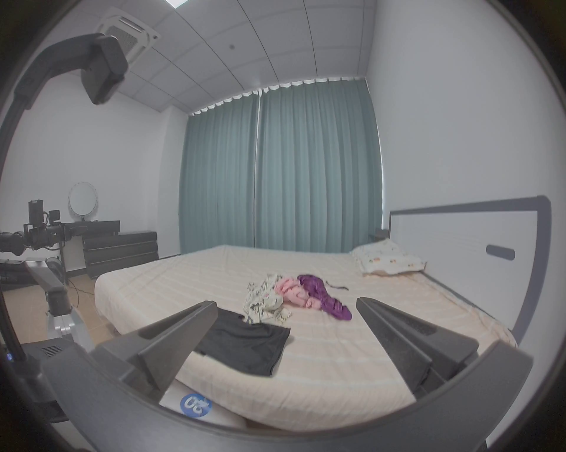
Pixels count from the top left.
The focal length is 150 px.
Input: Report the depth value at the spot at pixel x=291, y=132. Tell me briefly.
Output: About 1.93 meters from the camera.
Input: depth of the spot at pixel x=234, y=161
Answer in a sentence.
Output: I'd say 2.20 meters.
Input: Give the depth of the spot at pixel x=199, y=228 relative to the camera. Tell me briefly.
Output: Close to 2.45 meters.
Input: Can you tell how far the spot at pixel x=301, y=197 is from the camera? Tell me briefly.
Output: 1.96 meters, roughly.
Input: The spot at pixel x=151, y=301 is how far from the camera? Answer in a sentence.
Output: Its depth is about 0.50 meters.
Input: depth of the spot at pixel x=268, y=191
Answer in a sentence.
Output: I'd say 2.08 meters.
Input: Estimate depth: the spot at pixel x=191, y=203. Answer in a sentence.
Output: That's 2.46 meters.
